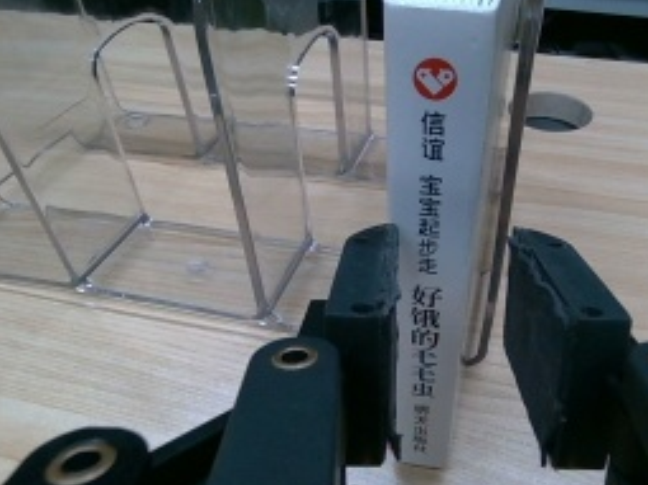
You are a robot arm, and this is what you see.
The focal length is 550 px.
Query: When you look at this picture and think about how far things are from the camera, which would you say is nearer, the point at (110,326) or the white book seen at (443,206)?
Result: white book seen at (443,206)
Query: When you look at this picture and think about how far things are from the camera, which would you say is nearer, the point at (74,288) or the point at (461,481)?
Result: point at (461,481)
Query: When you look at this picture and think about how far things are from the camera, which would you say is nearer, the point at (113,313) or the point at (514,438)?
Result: point at (514,438)
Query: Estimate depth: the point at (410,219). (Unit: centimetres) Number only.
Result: 9.5
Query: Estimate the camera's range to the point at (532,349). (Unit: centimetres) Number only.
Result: 8.4
